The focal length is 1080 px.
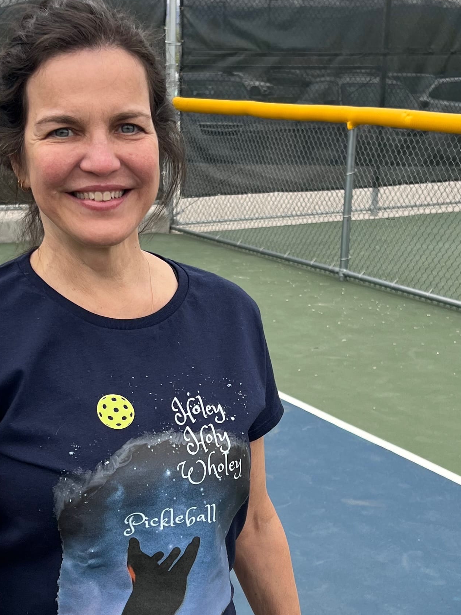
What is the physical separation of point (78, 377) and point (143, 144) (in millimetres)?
354

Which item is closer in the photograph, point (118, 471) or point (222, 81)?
point (118, 471)

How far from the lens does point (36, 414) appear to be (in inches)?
55.5

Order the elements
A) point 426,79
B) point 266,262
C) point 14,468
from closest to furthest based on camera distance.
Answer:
point 14,468
point 266,262
point 426,79

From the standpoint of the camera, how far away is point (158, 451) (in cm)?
148

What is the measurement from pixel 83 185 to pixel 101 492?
42 centimetres

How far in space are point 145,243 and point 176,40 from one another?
198 centimetres

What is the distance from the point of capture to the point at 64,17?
1.52m

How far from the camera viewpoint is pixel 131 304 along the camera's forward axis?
1566mm

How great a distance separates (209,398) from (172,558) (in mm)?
236

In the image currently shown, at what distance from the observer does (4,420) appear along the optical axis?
54.9 inches

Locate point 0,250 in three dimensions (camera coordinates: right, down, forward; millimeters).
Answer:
(-2197, -537, 10263)

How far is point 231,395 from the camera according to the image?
1603mm

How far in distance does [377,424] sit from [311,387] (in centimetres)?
70

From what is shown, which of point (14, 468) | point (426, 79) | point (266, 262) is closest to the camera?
point (14, 468)

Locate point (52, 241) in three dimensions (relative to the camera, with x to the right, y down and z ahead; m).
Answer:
(-0.26, -0.10, 1.56)

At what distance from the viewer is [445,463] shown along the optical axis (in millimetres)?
5188

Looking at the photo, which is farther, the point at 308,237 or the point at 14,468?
the point at 308,237

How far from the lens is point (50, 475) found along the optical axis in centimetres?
140

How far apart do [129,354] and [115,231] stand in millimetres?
173

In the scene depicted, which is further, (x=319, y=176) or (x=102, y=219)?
(x=319, y=176)

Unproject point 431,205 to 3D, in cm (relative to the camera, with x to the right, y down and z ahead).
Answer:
(228, -115, 1251)

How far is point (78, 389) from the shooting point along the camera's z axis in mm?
1447
